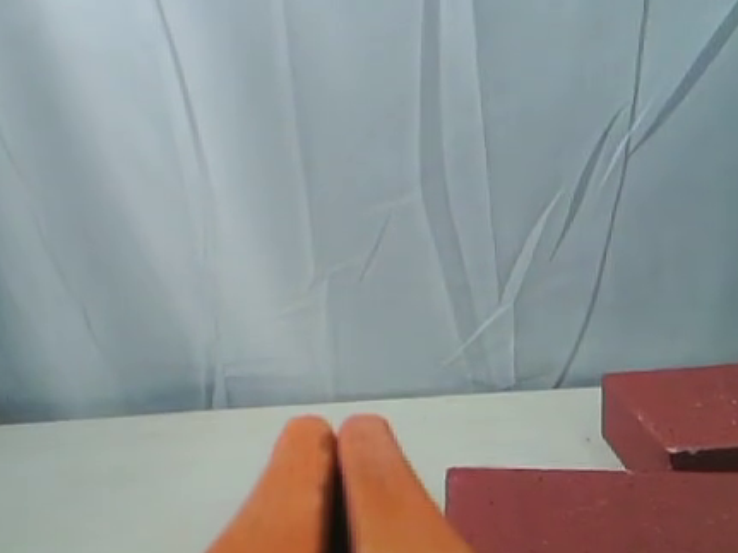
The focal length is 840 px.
What distance is the bricks located at x=672, y=538 from the camera at? No need to be exact. Tell me briefly. Answer: Roughly 17 in.
What depth does the camera see the point at x=391, y=95 at? No need to be exact. Answer in a sentence. Answer: It's about 26 in away.
Find the depth of the point at x=141, y=456. No need to be exact. Answer in a sentence. Answer: It's roughly 26 in from the lens.
What depth would a depth sensor at the camera report for the point at x=637, y=62? No need to be exact. Tell me briefly. Answer: Somewhere near 26 in.
